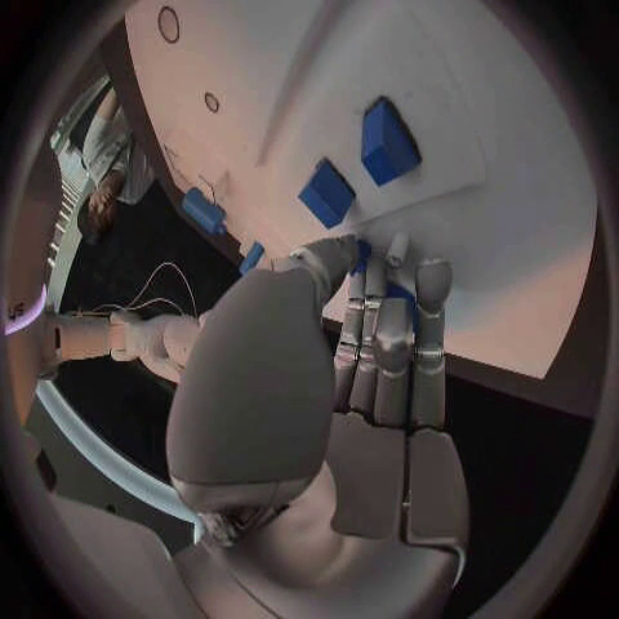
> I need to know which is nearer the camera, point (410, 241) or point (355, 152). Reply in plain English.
Point (410, 241) and point (355, 152) differ in depth, and the closer of them is point (355, 152).
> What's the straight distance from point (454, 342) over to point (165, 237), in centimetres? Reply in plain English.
From point (454, 342) to point (165, 237) it is 76.1 cm.
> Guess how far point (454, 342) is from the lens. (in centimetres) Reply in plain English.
The distance between the lens and point (454, 342) is 13.6 cm.
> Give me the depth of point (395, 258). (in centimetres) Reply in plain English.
The picture puts point (395, 258) at a depth of 9.0 cm.
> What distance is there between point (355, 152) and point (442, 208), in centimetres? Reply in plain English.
Point (442, 208) lies at a distance from point (355, 152) of about 4.4 cm.
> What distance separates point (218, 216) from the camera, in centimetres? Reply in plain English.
The picture puts point (218, 216) at a depth of 21.0 cm.
